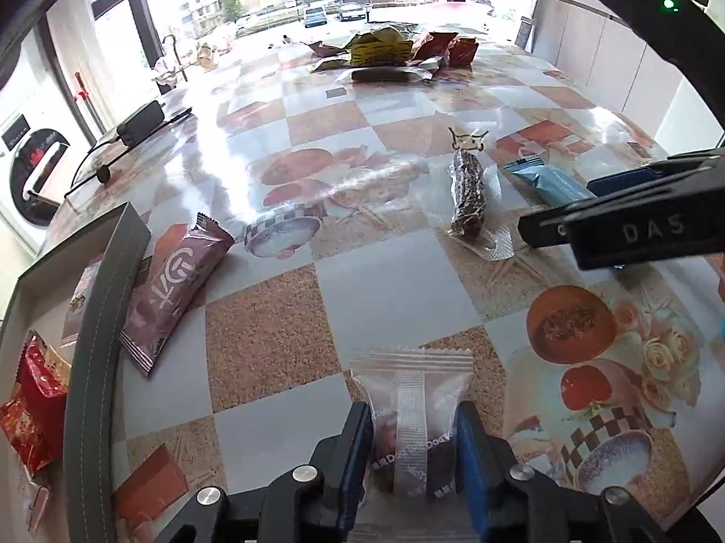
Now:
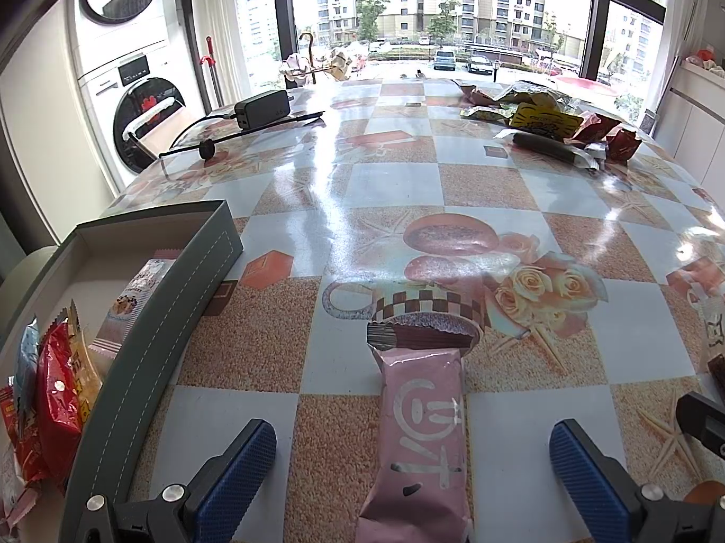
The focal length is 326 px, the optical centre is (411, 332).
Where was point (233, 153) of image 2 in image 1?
[126, 168]
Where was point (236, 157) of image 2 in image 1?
[130, 171]
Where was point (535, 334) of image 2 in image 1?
[363, 210]
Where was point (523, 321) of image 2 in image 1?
[353, 205]
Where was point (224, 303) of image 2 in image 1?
[147, 273]
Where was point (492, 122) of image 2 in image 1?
[337, 68]
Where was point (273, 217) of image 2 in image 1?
[170, 202]
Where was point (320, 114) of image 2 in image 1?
[190, 110]
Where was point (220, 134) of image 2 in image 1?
[111, 157]
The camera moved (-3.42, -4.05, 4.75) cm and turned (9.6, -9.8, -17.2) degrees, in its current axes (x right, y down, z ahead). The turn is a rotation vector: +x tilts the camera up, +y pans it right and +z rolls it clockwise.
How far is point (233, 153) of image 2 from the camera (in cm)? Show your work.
Match in image 1: (126, 168)
Lens distortion: too large to triangulate
Estimated depth ≈ 27.0 cm
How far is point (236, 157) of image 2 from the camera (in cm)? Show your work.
Match in image 1: (130, 171)
Lens distortion: too large to triangulate
Estimated depth ≈ 26.1 cm
